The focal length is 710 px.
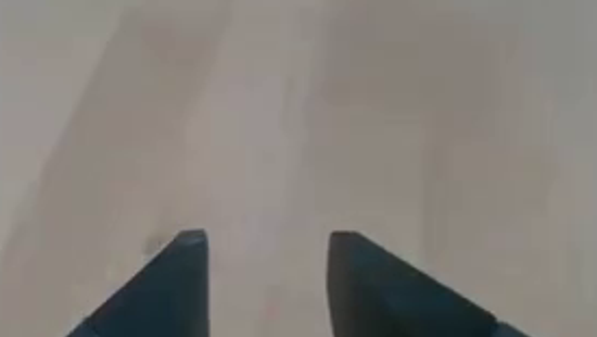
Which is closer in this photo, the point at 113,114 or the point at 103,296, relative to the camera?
the point at 103,296

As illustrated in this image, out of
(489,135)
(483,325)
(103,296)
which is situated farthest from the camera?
(489,135)

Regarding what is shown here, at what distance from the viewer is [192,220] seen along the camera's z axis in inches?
9.52

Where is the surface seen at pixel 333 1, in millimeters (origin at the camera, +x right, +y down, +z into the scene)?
(16, -83, 346)

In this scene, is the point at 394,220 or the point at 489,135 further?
the point at 489,135

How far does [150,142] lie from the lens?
10.34 inches

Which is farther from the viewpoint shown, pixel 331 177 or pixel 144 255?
pixel 331 177

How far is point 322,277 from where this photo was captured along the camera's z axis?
237 millimetres

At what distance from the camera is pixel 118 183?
0.246 m

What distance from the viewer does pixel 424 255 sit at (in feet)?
0.824

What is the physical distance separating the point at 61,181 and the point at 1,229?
0.093 feet

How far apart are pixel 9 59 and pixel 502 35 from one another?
0.230 metres

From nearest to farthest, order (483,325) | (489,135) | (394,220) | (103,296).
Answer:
(483,325) → (103,296) → (394,220) → (489,135)

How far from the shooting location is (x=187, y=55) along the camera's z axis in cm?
30.0

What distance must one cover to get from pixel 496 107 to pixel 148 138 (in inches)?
5.92

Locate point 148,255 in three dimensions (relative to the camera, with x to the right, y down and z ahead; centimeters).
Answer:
(-5.1, 2.9, 22.9)

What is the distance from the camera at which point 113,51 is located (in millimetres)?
293

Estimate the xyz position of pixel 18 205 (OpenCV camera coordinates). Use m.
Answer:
(-0.097, 0.013, 0.231)

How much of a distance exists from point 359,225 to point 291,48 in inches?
3.88

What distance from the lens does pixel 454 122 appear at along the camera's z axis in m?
0.300

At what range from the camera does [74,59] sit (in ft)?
0.937

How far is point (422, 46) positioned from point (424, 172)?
0.080 m

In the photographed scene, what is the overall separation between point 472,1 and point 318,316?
20.7 centimetres
